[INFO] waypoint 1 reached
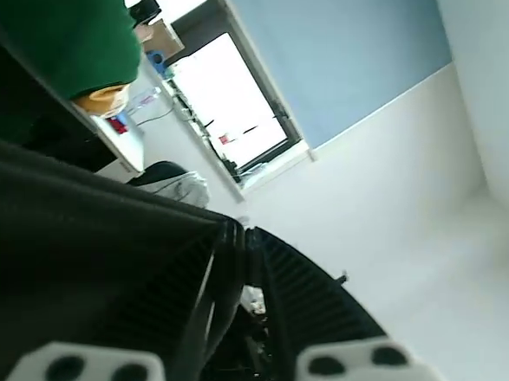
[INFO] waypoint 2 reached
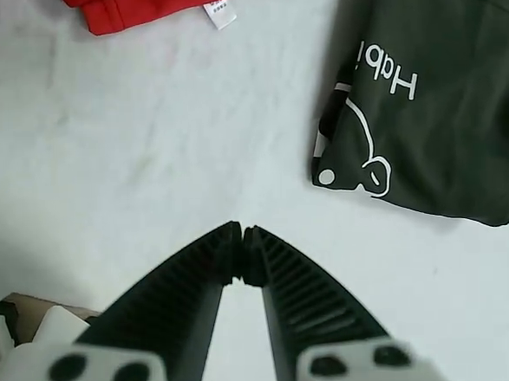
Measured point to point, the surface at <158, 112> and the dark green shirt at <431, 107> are 0.18 meters apart.
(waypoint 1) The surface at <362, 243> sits 3.53 meters from the camera.
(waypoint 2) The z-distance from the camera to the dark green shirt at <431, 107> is 0.26 meters.
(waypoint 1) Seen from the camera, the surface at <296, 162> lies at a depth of 3.16 meters.
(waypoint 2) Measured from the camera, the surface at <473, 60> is 0.26 meters away.
